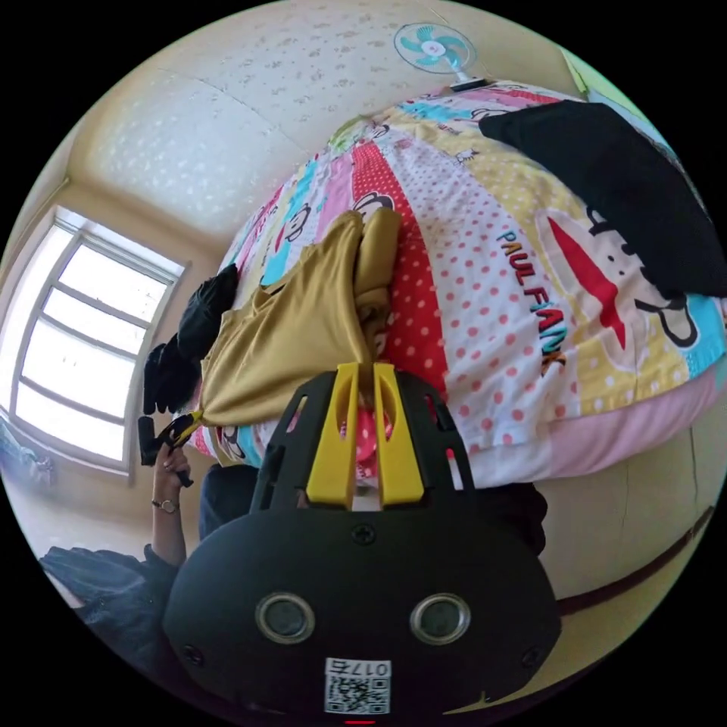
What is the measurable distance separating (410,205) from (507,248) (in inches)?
6.26

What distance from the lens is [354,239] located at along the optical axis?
0.648 feet

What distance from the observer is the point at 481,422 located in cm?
12.3

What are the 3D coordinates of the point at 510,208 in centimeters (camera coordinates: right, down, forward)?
(14.7, -16.3, 14.8)

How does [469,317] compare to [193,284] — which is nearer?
[469,317]

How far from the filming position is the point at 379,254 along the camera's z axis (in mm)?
188

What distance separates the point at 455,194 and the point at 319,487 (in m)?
0.312

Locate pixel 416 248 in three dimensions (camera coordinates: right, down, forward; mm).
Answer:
(55, -127, 199)

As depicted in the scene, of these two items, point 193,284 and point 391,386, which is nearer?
point 391,386

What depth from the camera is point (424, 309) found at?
0.168m

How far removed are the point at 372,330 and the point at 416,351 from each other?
0.147ft

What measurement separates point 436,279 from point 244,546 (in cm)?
20.7

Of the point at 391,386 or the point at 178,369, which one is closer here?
the point at 391,386

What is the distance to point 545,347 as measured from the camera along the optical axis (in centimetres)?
10.1

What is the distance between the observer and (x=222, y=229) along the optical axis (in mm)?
1176

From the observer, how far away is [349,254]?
189mm

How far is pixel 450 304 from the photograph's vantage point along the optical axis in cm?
15.7

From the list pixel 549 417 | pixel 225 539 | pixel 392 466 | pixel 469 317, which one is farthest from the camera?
pixel 469 317

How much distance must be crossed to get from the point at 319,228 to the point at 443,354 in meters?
0.388

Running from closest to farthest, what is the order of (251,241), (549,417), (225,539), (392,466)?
(225,539) → (392,466) → (549,417) → (251,241)

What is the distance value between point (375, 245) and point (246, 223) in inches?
61.83

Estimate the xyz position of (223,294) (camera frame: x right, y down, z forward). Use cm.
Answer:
(-43.2, -23.2, 54.6)

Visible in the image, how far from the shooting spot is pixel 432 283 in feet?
0.567
